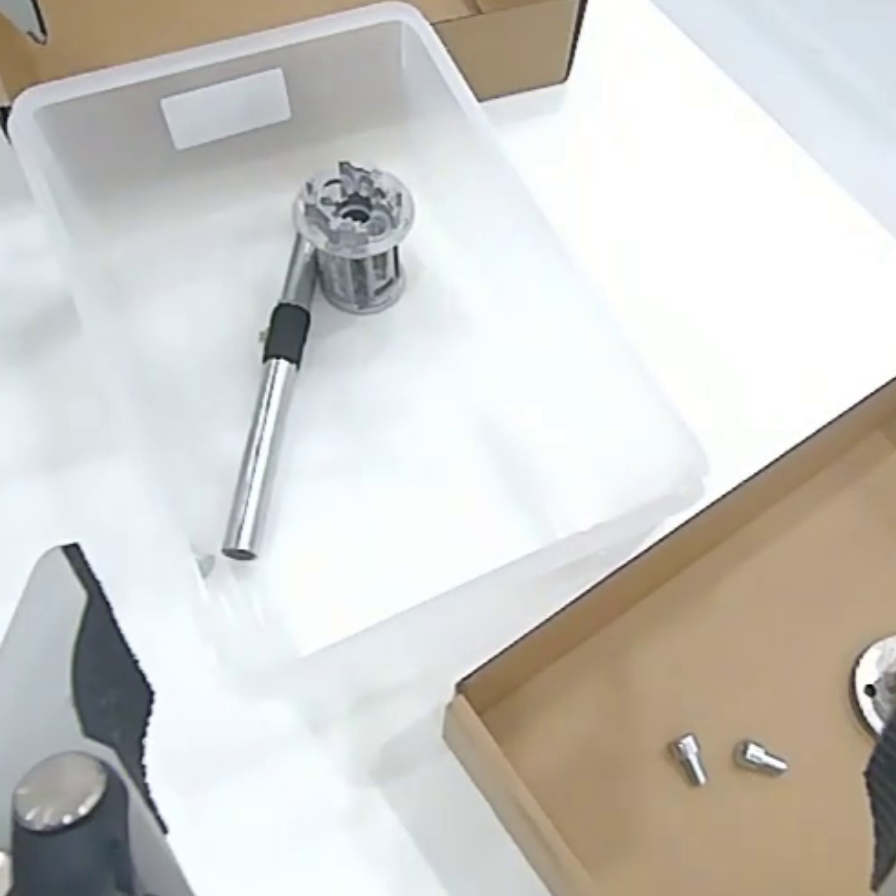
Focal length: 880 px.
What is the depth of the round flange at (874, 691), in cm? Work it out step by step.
Real size ≈ 4.5 cm
Edge pixels: (863, 729), (892, 635)
Apparent size = sqrt((892 - 863)^2 + (729 - 635)^2) = 98 px
Depth = focal length * real size / apparent size = 880 * 4.5 / 98 = 40.4 cm
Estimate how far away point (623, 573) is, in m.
0.352
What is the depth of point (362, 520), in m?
0.409
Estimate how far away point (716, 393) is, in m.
0.468
